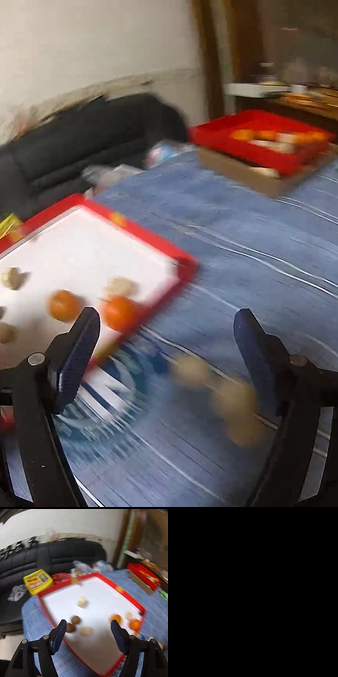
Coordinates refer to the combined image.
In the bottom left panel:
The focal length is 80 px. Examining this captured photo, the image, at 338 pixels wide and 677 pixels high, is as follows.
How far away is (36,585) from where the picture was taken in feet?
1.993

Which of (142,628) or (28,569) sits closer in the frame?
(142,628)

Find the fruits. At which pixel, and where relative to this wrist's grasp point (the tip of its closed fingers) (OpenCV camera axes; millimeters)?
(76, 619), offset (-23, 12, 42)

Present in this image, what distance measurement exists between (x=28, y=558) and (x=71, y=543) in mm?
595

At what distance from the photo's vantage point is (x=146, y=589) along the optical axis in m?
0.351

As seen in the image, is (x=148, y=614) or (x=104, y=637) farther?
(x=148, y=614)

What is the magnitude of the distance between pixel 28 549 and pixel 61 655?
1.107 metres

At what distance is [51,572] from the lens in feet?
2.983

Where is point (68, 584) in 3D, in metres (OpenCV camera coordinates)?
(-0.053, -0.029, 0.264)

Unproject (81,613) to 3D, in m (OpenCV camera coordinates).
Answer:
(-0.007, 0.054, 0.201)

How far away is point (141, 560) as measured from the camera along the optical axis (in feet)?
2.556

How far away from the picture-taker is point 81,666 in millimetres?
107

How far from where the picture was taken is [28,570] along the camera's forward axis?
0.787m

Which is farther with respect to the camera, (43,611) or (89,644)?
(43,611)

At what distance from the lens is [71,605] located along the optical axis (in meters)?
0.215

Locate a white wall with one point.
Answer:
(61, 524)

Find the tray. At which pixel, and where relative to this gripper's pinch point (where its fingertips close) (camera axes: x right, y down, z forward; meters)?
[118,588], offset (0.127, -0.066, 0.164)

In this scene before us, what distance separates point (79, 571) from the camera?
85.2 centimetres

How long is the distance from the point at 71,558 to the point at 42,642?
106.1 cm

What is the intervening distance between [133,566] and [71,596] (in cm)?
50.0
